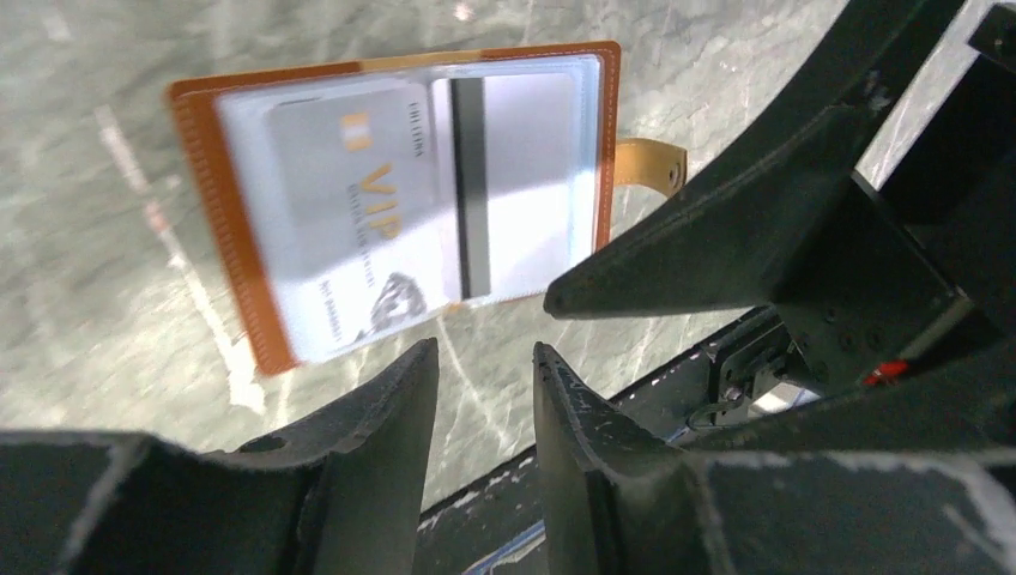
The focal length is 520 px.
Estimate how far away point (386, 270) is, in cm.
19.2
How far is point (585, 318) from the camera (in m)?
0.17
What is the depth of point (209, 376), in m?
0.18
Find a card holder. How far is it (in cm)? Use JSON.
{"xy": [203, 180], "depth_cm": 15.4}
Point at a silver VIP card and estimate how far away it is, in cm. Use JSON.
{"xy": [348, 205], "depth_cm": 17.4}
